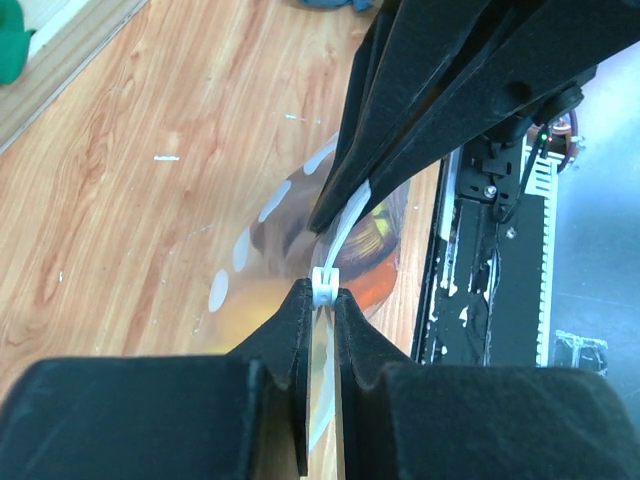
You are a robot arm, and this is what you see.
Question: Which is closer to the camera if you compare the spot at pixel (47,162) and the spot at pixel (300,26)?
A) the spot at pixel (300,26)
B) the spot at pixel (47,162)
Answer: B) the spot at pixel (47,162)

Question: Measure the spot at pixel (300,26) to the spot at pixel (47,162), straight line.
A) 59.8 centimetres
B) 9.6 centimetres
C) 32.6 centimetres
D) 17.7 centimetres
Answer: C) 32.6 centimetres

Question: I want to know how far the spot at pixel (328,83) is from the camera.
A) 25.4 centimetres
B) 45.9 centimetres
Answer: B) 45.9 centimetres

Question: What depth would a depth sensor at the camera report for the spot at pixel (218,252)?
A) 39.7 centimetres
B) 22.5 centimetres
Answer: A) 39.7 centimetres

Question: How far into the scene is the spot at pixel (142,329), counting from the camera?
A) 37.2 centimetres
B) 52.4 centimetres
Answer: A) 37.2 centimetres

